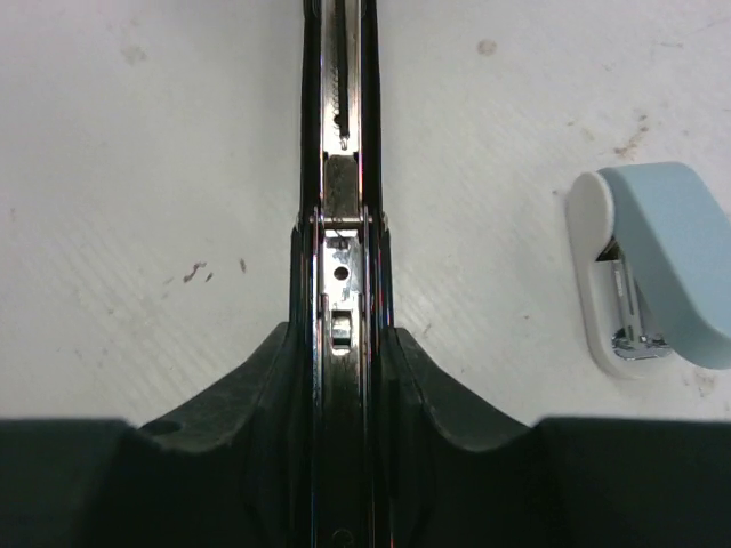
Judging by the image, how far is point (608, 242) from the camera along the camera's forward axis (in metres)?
0.149

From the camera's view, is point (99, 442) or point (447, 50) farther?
point (447, 50)

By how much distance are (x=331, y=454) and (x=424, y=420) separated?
0.057 metres

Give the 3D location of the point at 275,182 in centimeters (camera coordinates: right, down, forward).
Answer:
(-3.1, -3.1, 16.9)

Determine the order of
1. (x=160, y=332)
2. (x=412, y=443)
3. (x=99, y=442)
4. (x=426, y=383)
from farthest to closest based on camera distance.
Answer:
1. (x=160, y=332)
2. (x=426, y=383)
3. (x=412, y=443)
4. (x=99, y=442)

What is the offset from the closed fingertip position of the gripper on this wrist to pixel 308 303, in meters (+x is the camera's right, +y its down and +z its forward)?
(-0.008, -0.010, -0.014)

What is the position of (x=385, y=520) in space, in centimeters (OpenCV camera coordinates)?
(0.5, 6.2, 12.4)

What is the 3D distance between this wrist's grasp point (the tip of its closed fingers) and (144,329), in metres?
0.066

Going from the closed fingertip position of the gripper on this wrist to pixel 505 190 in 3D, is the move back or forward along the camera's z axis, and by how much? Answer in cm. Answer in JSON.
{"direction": "forward", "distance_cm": 2.2}

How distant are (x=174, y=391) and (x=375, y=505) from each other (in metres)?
0.074

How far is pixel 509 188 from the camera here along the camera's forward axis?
17.2cm

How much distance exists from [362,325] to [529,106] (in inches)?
4.07

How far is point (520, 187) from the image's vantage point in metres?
0.172

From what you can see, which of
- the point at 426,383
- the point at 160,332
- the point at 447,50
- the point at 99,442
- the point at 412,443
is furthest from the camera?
the point at 447,50

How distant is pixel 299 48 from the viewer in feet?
0.581

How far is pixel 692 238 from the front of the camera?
12.8cm

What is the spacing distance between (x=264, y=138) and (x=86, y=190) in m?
0.063

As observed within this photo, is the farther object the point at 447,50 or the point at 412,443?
the point at 447,50

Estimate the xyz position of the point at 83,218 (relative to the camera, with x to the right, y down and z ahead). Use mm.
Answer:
(-95, -19, 164)

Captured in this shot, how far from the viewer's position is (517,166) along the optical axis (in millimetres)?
173

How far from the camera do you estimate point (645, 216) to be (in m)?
0.133

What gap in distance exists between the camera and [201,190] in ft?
0.548

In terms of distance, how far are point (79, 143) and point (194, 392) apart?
0.312ft

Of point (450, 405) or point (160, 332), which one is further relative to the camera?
point (160, 332)

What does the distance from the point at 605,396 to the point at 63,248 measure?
185 mm

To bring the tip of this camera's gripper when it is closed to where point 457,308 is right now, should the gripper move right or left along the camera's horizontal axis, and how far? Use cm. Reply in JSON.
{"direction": "right", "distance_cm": 3.7}

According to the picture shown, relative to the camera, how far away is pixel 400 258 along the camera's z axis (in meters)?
0.166
